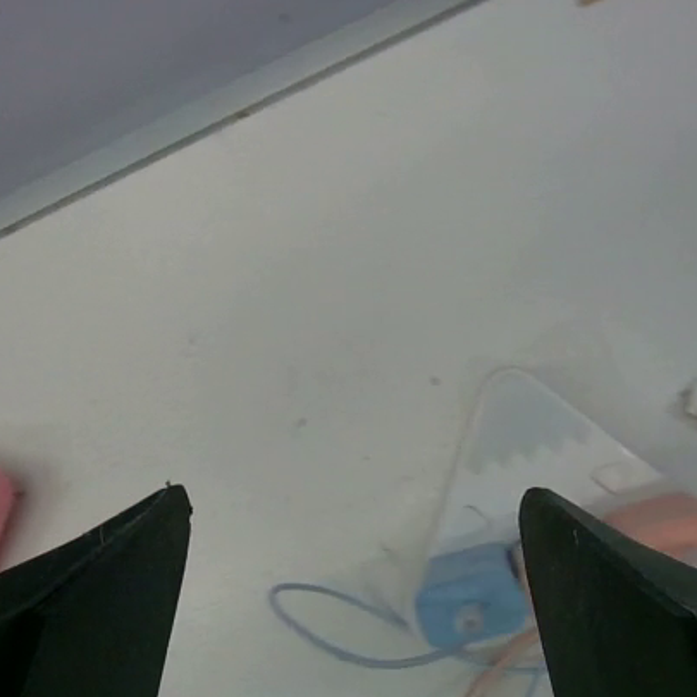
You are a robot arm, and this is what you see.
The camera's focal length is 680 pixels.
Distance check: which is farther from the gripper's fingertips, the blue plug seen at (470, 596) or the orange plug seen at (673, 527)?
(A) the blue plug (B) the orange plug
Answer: (B)
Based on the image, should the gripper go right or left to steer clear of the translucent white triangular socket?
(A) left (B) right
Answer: (A)
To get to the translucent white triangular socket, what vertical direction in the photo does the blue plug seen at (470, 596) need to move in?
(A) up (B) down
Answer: (A)
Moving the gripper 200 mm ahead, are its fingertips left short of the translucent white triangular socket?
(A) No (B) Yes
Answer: (A)
